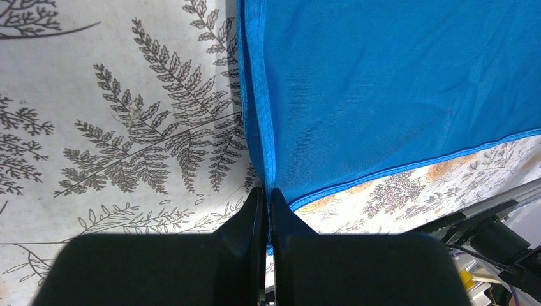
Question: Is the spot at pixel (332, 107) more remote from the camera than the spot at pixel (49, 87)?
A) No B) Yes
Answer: B) Yes

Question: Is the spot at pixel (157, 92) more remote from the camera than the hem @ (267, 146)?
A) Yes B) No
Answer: B) No

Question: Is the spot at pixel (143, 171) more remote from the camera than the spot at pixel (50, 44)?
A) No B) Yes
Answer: B) Yes

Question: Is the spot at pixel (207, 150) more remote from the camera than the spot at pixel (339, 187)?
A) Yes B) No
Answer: B) No

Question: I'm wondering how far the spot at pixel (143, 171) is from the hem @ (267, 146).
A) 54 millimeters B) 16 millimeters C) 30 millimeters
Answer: A) 54 millimeters

